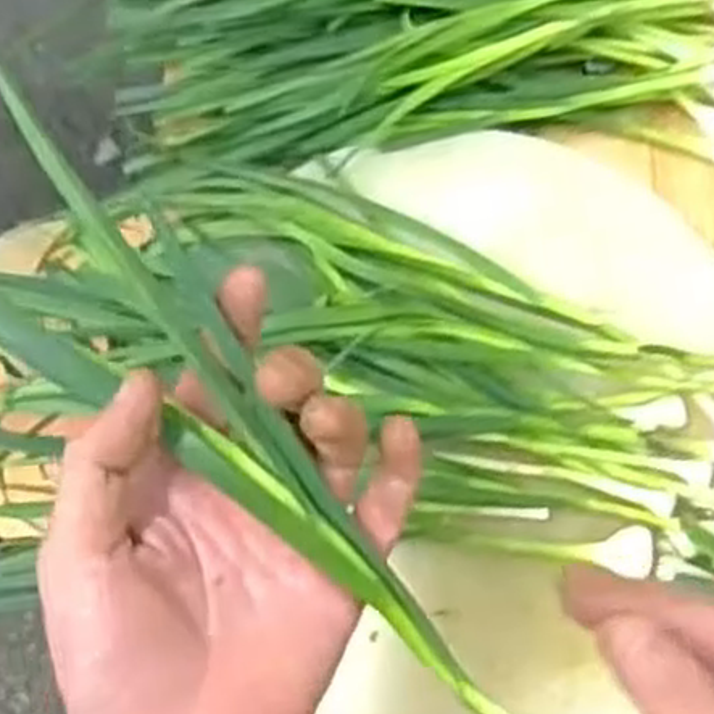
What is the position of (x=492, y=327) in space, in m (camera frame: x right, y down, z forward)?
(0.078, -0.016, 0.682)

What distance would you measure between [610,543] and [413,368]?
0.146 m

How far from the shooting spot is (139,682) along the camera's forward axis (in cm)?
35.1

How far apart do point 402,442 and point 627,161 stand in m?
0.445

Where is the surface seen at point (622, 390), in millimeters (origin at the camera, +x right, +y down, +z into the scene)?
(151, 20, 674)

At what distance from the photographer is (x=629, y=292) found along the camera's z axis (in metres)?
0.730

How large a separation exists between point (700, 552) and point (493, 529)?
11.3cm

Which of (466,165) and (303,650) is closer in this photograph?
(303,650)

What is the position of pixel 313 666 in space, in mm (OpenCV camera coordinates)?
(-14, 99, 377)

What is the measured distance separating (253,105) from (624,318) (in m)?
0.260

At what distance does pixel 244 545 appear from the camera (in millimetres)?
388

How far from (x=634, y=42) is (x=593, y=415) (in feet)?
0.802

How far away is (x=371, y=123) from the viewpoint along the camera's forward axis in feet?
2.322

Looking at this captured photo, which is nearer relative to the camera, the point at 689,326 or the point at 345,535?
the point at 345,535

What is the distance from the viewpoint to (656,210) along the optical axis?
0.722 m

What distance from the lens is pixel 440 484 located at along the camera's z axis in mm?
666

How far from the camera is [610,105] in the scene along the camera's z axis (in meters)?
0.756

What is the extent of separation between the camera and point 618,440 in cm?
65.6

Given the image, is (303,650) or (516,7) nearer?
(303,650)

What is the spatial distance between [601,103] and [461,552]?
300 millimetres

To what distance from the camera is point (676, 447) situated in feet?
2.139
